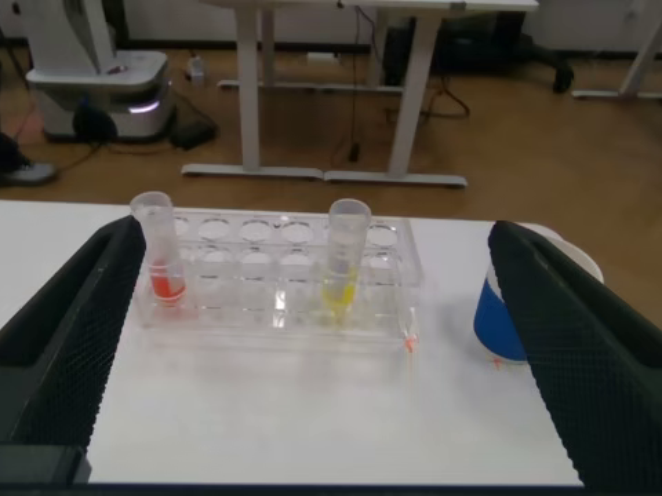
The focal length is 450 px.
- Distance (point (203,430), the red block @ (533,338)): No red block visible.
- point-to-point distance the yellow tube @ (344,265)–point (342,223): 0.04 m.
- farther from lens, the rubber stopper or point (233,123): No rubber stopper in this image.
